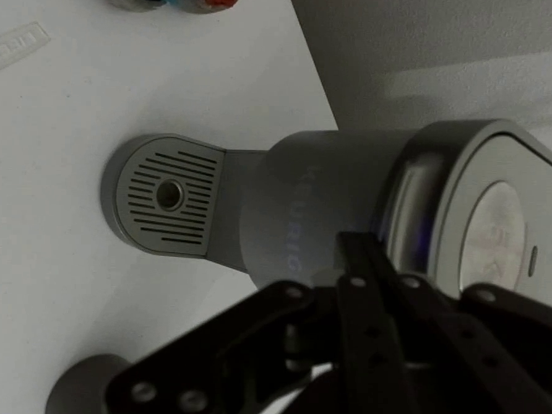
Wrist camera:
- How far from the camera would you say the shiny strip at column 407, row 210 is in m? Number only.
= 0.194
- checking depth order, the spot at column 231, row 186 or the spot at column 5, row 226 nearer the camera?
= spot at column 5, row 226
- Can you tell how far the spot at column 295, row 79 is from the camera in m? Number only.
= 0.547
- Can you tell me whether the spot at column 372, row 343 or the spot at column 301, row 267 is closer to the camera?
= spot at column 372, row 343
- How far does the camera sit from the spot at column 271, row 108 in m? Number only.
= 0.529
